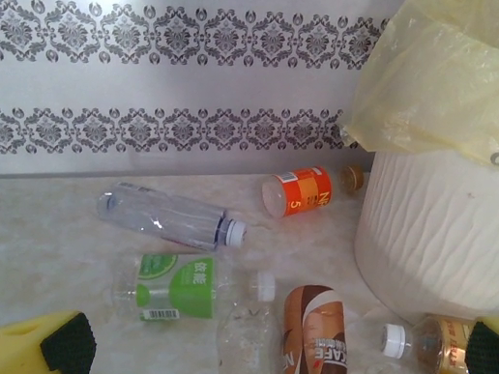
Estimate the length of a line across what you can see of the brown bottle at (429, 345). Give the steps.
Physical span: about 5.1 cm
Edges: (425, 369), (435, 315)
Span in the image = sqrt((435 - 425)^2 + (369 - 315)^2) = 55 px
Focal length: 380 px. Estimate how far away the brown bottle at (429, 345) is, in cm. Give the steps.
Distance = focal length * physical span / span in the image = 380 * 5.1 / 55 = 35.2 cm
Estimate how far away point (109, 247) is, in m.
0.463
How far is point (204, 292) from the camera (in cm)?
36.9
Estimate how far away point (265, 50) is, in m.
0.496
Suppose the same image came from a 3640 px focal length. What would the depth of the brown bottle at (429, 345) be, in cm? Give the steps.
Distance = focal length * physical span / span in the image = 3640 * 5.1 / 55 = 337.5 cm
